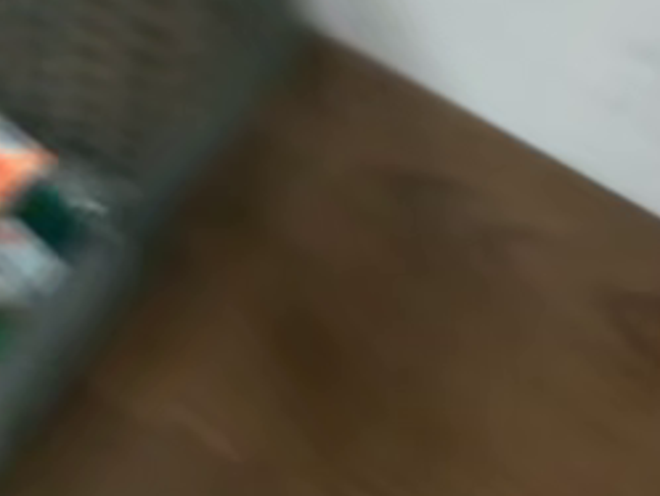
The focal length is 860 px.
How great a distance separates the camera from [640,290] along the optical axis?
696 mm

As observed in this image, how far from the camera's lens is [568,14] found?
0.60m

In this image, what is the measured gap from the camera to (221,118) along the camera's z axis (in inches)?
14.08

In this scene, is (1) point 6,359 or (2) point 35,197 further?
(2) point 35,197

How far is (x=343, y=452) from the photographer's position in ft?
1.92

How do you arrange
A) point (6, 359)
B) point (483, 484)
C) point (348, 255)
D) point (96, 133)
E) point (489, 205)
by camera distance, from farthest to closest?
point (489, 205) → point (348, 255) → point (483, 484) → point (96, 133) → point (6, 359)

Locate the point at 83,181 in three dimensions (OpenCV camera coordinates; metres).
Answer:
(-0.159, -0.043, 0.577)

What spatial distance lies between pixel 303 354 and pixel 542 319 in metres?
0.19

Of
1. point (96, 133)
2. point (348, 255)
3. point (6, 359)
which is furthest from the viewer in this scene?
point (348, 255)

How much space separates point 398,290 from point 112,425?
22.4 cm

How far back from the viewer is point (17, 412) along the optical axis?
290mm

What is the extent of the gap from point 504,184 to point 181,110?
1.071 ft

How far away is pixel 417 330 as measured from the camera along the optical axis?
63.6 cm

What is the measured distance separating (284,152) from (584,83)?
0.24m

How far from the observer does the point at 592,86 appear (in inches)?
25.25

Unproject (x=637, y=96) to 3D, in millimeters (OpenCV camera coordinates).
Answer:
(231, -113, 628)

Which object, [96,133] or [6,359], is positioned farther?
[96,133]

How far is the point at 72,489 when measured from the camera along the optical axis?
53.8 cm

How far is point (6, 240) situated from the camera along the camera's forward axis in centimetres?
54.6

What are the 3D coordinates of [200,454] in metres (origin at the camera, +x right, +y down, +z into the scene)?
(-0.082, 0.133, 0.563)

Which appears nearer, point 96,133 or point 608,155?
point 96,133

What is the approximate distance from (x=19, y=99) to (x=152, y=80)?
12.6 centimetres

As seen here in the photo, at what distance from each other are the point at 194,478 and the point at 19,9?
11.68 inches
